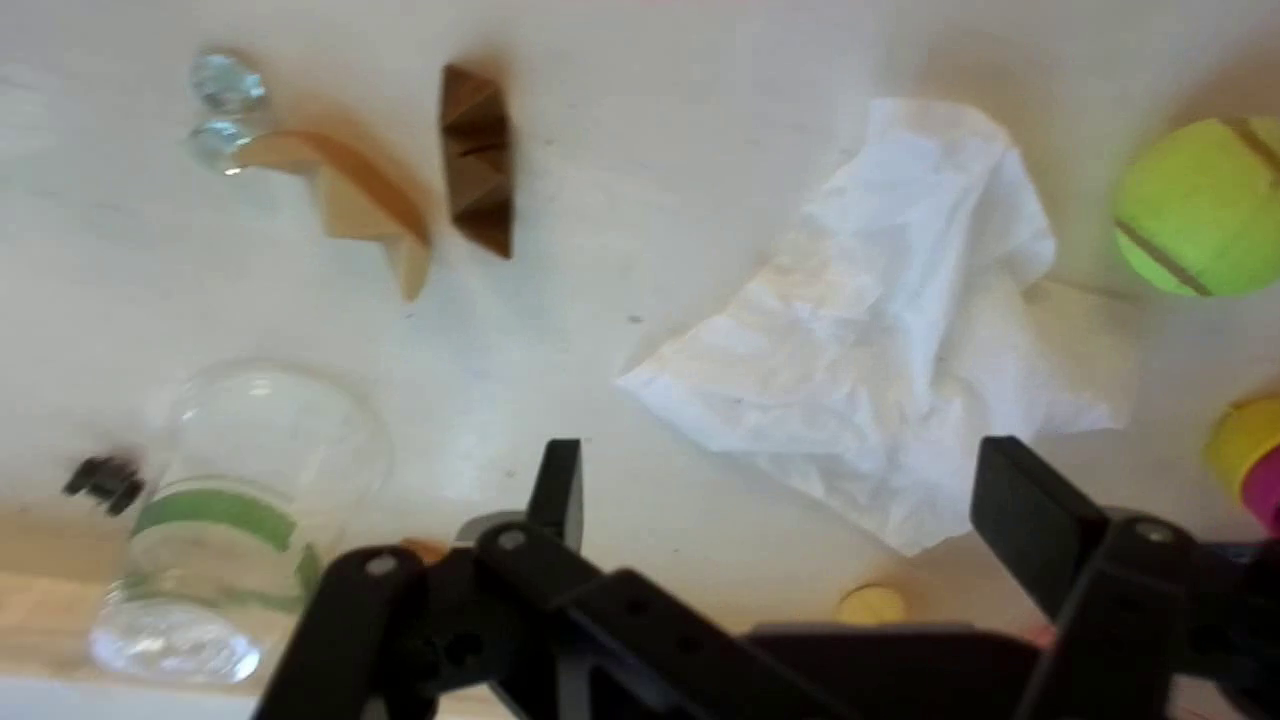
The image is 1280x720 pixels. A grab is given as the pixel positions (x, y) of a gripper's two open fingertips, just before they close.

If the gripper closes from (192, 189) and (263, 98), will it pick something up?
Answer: No

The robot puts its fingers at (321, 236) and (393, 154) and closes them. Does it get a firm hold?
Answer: Yes

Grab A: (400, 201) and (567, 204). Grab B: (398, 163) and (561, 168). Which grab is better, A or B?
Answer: B

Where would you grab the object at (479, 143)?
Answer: [[419, 165], [541, 164]]

